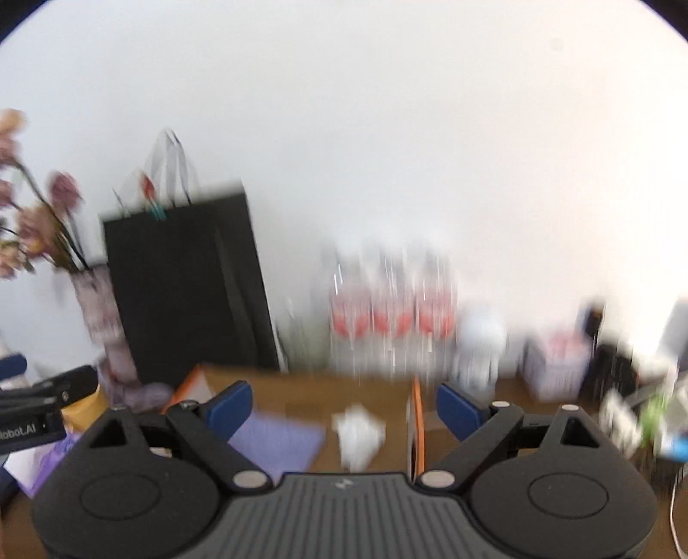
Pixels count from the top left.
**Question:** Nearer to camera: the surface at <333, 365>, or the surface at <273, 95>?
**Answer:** surface at <273, 95>

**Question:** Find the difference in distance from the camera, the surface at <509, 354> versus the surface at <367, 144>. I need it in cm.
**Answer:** 11.7

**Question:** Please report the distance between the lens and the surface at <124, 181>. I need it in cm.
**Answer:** 46.6

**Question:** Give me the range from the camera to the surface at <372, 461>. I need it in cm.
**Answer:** 38.1

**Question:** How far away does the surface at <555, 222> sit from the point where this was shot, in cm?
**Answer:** 40.5

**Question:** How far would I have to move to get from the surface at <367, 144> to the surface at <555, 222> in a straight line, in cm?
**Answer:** 30.9

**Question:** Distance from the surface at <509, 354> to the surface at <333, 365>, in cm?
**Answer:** 31.6

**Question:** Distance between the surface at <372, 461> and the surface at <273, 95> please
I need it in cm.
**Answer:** 52.7

